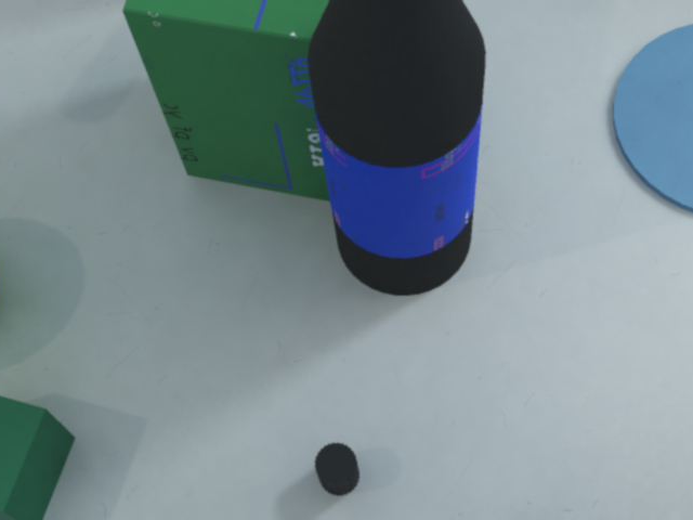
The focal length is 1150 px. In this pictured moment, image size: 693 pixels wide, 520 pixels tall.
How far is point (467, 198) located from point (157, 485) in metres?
0.172

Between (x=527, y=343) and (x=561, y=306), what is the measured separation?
23mm

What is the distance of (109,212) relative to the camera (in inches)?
20.66

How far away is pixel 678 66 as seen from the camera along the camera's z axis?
53.3 centimetres

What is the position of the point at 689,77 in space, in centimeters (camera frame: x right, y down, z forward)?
(15.9, -8.5, 53.0)

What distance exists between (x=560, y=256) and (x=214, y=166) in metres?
0.158

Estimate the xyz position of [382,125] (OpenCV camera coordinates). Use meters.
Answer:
(0.012, -0.044, 0.371)

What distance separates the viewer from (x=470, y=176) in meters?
0.431

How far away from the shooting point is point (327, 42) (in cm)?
36.6

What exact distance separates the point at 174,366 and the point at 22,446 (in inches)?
3.05

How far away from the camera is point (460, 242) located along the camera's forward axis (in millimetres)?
476

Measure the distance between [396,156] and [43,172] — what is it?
217 mm

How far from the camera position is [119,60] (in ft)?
1.834

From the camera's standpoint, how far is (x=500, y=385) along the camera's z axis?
479mm

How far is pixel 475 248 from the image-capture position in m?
0.506

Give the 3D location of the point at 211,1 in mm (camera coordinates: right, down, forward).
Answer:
(-49, -93, 414)

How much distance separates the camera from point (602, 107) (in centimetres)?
53.1
